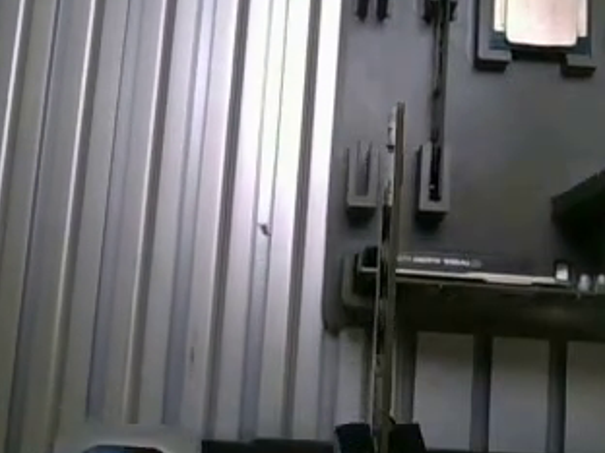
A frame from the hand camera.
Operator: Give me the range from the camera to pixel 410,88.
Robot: 40.7cm.
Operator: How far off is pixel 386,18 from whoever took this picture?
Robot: 41.3cm.
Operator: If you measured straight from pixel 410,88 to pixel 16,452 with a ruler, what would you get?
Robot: 27.8cm.
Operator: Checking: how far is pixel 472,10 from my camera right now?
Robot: 41.1cm.
